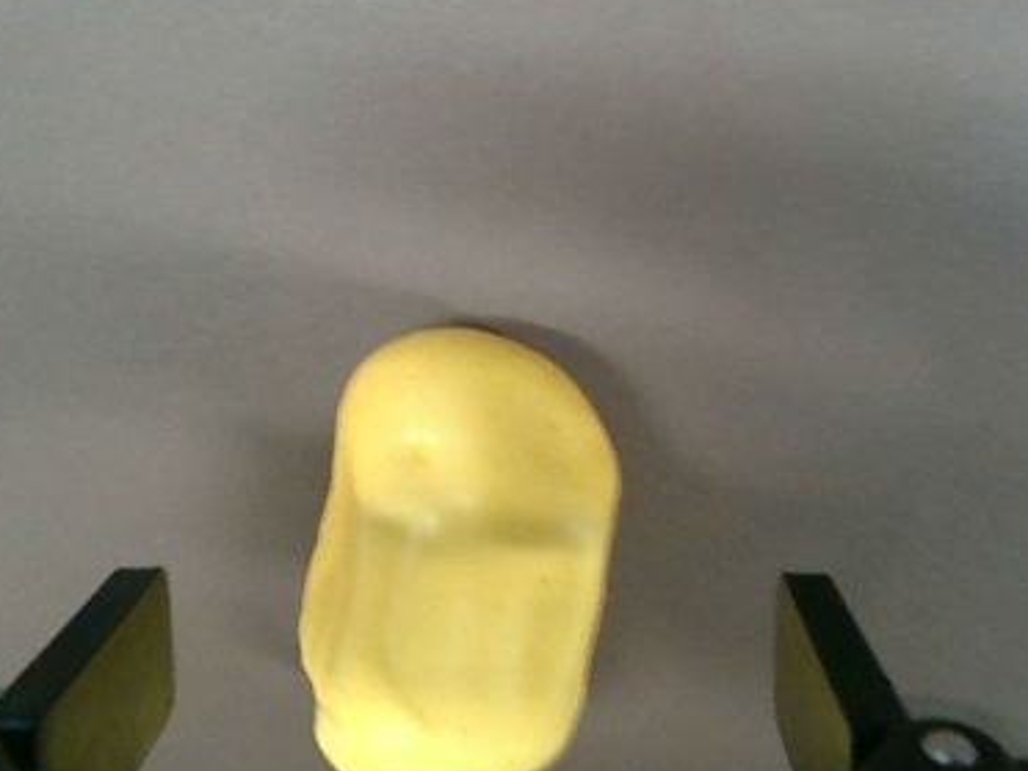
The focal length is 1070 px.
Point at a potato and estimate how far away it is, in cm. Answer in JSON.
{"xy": [462, 592], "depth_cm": 17.0}
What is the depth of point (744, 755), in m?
0.231
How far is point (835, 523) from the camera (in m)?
0.218
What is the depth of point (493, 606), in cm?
17.1
